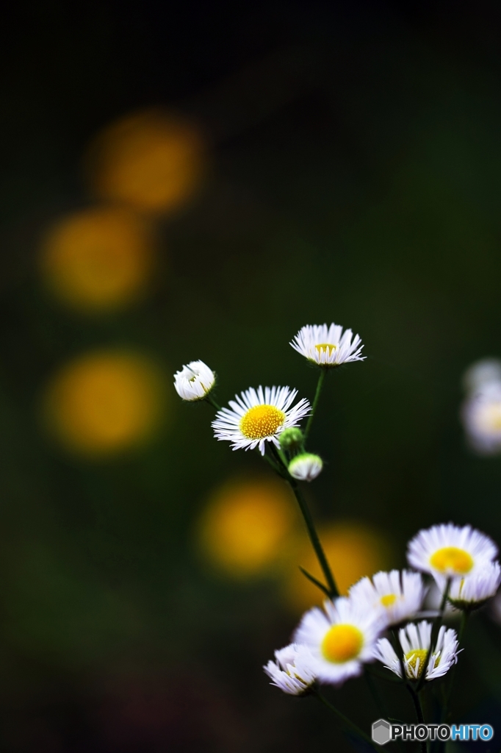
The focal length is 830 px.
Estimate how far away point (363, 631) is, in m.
0.130
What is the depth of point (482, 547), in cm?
15.0
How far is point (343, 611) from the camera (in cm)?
13.3
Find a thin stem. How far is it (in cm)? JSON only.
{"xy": [314, 539], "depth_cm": 15.1}
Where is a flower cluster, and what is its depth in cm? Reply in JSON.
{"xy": [393, 607], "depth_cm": 13.4}
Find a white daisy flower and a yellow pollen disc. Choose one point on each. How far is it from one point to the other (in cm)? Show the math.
White daisy flower: at (258, 417), depth ≈ 16.5 cm
Yellow pollen disc: at (261, 421), depth ≈ 16.3 cm
Gap in the image plane ≈ 0.1 cm
Depth gap = 16.5 - 16.3 = 0.2 cm
Distance = √(gap in the image plane² + depth gap²) = √(0.1² + 0.2²) = 0.2 cm
